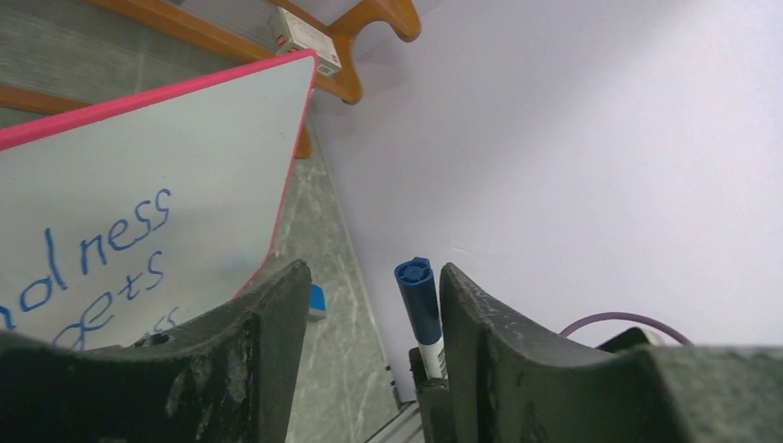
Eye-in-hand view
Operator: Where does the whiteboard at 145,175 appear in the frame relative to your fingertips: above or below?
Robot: Above
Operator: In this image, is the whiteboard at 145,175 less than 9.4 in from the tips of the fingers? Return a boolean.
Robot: True
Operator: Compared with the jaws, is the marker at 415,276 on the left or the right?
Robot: right
